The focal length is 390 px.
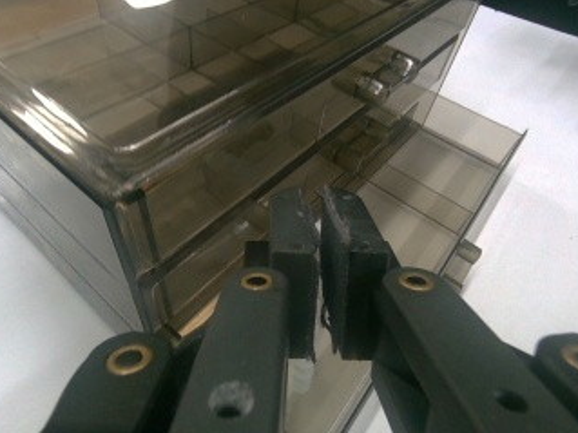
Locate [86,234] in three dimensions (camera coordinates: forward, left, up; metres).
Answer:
(0.097, 0.051, -0.005)

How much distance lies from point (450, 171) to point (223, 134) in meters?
0.197

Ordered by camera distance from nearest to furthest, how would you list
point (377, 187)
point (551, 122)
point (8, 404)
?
1. point (8, 404)
2. point (377, 187)
3. point (551, 122)

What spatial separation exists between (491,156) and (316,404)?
0.638 ft

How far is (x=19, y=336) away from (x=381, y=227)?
175mm

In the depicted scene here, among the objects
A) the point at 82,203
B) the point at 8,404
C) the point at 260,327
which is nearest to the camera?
the point at 260,327

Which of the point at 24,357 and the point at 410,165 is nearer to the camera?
the point at 24,357

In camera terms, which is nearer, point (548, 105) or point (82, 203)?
point (82, 203)

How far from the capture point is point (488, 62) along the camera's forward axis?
14.44 inches

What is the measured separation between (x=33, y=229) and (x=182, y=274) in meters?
0.082

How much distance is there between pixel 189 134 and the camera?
8.9cm

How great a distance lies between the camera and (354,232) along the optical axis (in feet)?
0.272

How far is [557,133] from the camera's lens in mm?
301

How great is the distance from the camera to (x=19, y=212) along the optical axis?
0.499ft

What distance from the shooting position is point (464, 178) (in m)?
0.250

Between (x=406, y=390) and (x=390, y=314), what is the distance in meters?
0.013

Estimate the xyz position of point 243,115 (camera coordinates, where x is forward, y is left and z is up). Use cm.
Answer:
(9.8, 1.1, 2.5)

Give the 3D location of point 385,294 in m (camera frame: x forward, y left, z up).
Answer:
(0.072, -0.017, -0.014)

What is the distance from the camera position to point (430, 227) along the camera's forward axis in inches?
8.64

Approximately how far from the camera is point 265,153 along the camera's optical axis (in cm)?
11.5

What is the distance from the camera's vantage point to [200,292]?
0.118 m

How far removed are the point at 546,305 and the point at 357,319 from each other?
0.164 meters

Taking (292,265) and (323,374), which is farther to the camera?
(323,374)
